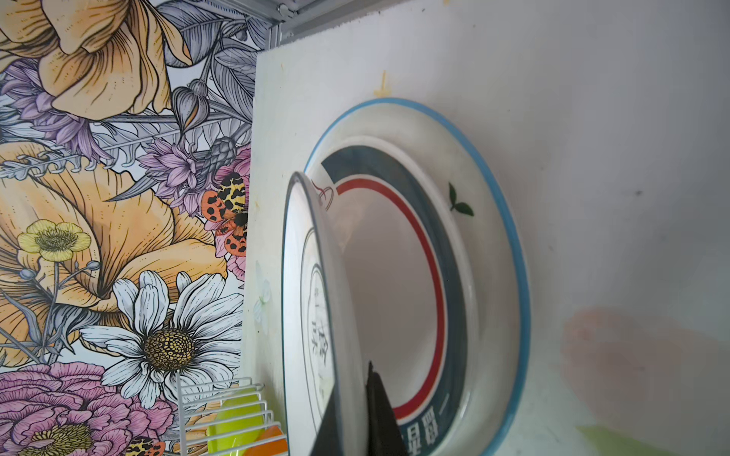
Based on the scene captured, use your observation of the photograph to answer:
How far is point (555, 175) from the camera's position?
0.307 ft

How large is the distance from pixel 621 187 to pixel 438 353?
0.287 feet

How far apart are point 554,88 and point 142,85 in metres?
0.46

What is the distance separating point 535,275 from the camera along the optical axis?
10.0cm

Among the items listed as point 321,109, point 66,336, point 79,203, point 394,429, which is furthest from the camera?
point 66,336

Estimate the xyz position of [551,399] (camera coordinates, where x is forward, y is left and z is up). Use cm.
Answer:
(9.8, -7.5, -5.7)

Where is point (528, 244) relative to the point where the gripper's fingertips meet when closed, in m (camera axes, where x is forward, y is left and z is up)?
(0.007, -0.069, 0.049)

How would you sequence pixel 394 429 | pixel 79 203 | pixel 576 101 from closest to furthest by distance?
pixel 394 429
pixel 576 101
pixel 79 203

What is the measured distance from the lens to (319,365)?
0.516 feet

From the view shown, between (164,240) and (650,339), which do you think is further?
(164,240)

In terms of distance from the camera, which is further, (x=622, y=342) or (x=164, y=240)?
(x=164, y=240)

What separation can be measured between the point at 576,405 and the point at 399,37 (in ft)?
0.62

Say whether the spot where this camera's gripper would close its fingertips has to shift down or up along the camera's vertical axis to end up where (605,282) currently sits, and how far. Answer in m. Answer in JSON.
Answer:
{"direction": "up", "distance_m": 0.038}

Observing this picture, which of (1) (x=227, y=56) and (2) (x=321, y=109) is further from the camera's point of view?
(1) (x=227, y=56)

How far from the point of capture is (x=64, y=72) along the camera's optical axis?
0.30 meters

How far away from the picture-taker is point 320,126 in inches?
9.30

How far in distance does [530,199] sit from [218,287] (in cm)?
54.4

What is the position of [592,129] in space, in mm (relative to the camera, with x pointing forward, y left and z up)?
(85, -78, 35)

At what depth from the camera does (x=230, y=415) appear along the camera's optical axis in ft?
1.13

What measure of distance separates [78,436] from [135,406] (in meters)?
0.09

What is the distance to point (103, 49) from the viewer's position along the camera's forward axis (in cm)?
31.4

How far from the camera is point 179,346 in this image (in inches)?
20.10

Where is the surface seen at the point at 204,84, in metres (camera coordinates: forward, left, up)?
(0.379, 0.227, 0.218)

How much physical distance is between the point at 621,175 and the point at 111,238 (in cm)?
54.8

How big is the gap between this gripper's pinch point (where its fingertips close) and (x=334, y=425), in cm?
2.9

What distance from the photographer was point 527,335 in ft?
0.33

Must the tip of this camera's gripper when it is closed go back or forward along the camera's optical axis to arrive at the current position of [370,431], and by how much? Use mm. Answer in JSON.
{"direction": "back", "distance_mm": 28}
